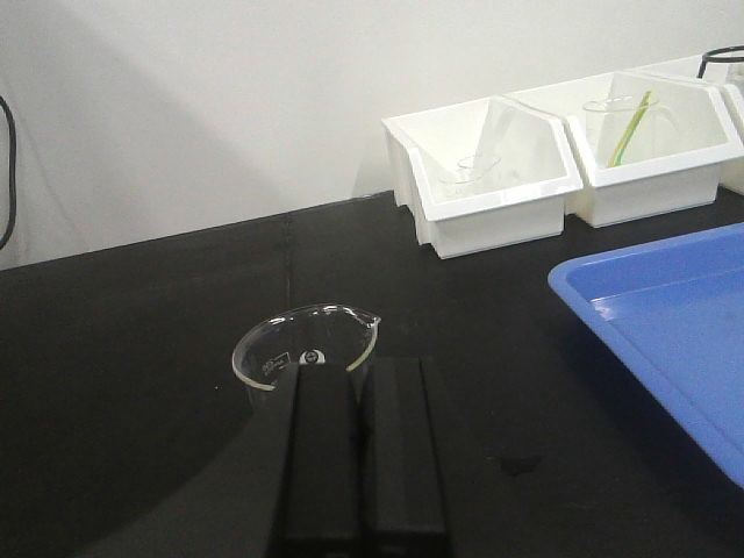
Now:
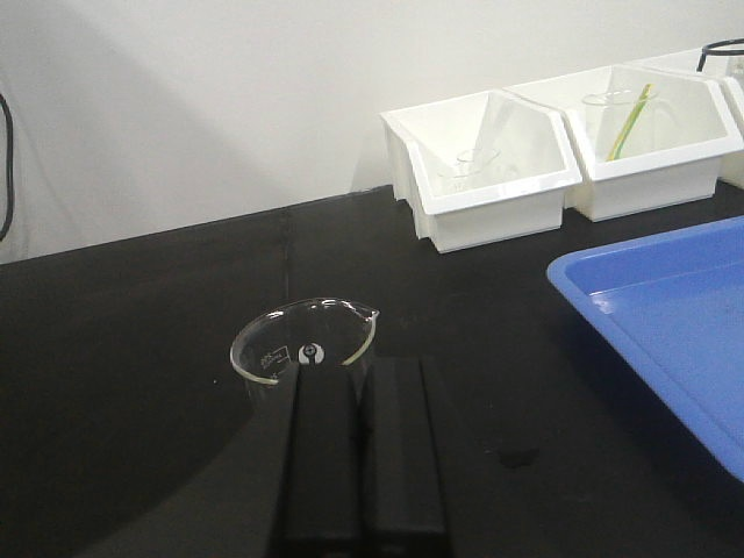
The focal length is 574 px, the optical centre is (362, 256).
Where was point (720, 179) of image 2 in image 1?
[721, 185]
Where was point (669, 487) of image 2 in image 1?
[670, 494]
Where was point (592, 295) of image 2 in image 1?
[593, 302]
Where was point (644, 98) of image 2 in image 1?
[645, 104]
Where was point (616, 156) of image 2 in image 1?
[617, 162]
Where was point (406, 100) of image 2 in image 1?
[407, 106]
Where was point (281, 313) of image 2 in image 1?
[283, 319]
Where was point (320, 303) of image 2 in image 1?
[321, 310]
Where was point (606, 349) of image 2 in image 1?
[607, 355]
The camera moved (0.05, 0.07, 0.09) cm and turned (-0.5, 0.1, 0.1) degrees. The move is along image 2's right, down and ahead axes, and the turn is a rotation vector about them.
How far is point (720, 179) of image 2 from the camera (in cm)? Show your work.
Same point in image 1: (721, 185)
Lens distortion: small
With the camera's turn undone = (721, 185) rotated by (0.5, -0.1, -0.1) degrees = (720, 179)
Shift in x = 720 − 720 = 0 px, too small to triangulate
Depth ≈ 61.6 cm
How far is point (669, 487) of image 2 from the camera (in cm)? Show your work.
Same point in image 1: (670, 494)
Lens distortion: small
With the camera's turn undone = (670, 494) rotated by (0.5, -0.1, -0.1) degrees = (668, 487)
Shift in x = 668 − 669 = -1 px, too small to triangulate
Depth ≈ 29.2 cm
